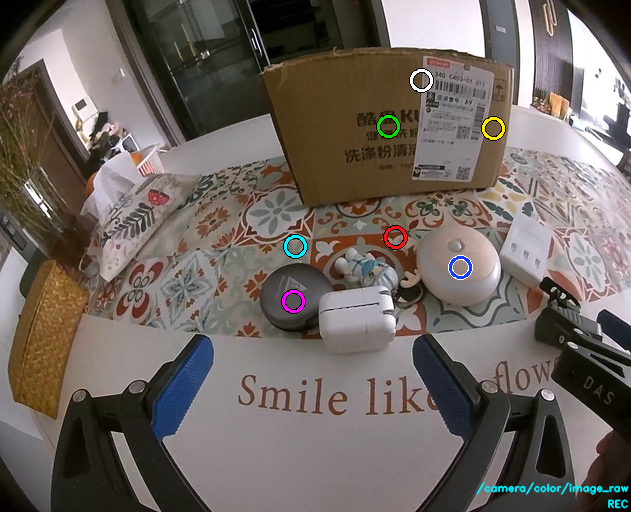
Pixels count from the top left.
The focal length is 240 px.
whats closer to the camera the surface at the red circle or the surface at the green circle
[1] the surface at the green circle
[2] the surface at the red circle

[1]

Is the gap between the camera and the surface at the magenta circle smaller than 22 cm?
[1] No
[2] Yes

[2]

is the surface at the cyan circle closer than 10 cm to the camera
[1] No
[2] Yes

[1]

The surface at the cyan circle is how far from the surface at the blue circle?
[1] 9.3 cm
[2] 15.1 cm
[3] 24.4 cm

[2]

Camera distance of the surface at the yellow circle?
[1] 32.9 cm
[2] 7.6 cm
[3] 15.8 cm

[3]

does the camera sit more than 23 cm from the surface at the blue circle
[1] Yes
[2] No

[2]

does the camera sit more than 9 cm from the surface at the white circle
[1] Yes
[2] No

[1]

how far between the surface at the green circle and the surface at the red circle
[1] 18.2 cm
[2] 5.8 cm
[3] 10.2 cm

[3]

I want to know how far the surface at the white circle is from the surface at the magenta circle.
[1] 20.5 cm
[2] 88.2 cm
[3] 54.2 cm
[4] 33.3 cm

[1]

